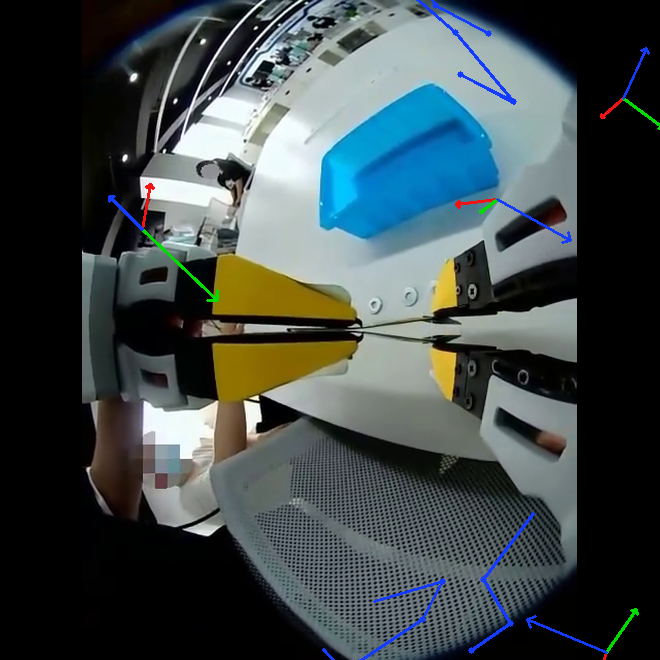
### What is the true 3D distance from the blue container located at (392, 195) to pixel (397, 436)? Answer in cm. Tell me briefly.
Looks like 20.0 centimeters.

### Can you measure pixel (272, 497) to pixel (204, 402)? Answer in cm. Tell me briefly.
Roughly 17.6 centimeters in a straight line.

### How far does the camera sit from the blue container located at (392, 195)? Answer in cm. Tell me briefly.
About 14.3 centimeters from the camera.

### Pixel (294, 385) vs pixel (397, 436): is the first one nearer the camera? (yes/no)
No.

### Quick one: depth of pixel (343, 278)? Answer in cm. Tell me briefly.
It's roughly 24.1 centimeters from the lens.

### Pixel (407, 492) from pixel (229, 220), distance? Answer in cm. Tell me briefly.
I'd say 362.9 centimeters.

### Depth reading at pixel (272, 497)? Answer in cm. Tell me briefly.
Estimated at 16.8 centimeters.

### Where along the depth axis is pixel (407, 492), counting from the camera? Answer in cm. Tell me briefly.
Roughly 14.3 centimeters.

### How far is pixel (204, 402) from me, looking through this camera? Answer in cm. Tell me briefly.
About 7.2 centimeters.

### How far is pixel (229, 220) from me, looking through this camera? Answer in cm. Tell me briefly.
It's roughly 280.8 centimeters from the lens.

